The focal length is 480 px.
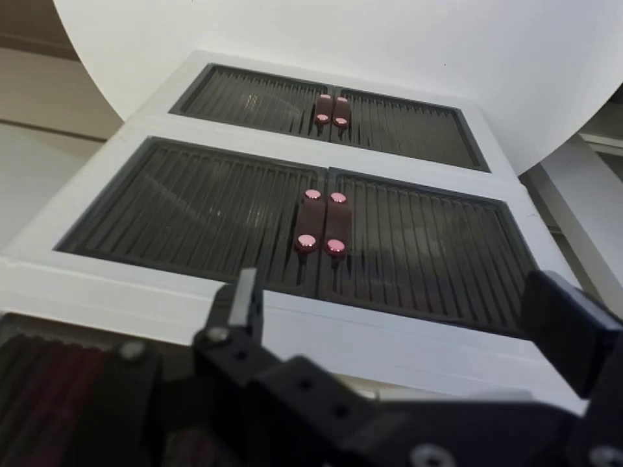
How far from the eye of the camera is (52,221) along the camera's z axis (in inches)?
15.18

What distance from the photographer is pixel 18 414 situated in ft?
0.827

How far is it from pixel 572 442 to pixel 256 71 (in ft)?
2.395

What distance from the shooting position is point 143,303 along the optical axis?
12.90 inches

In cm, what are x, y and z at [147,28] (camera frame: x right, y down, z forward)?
(-25.7, -32.1, 74.0)

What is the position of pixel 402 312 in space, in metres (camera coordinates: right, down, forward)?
(0.068, 0.060, 0.358)

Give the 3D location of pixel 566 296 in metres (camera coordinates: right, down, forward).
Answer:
(0.074, 0.018, 0.140)

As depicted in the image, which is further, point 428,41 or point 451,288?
point 428,41

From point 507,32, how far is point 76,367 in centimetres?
73.2

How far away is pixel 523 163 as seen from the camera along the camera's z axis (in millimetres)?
845

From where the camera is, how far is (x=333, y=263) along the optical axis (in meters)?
0.394

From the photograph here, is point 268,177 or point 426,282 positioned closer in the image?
point 426,282

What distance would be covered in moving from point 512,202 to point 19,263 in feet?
1.525

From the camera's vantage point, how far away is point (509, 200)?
1.686 ft

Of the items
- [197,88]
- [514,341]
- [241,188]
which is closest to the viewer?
[514,341]

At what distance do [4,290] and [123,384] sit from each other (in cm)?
27.8

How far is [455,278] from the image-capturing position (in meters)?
0.400

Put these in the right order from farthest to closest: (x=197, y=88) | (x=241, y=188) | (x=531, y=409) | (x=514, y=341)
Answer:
(x=197, y=88) > (x=241, y=188) > (x=514, y=341) > (x=531, y=409)

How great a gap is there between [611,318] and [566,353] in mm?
16

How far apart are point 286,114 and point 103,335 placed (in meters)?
0.430

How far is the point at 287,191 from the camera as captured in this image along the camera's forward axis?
18.76 inches

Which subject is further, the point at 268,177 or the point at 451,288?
the point at 268,177

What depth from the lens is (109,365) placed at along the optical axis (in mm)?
104
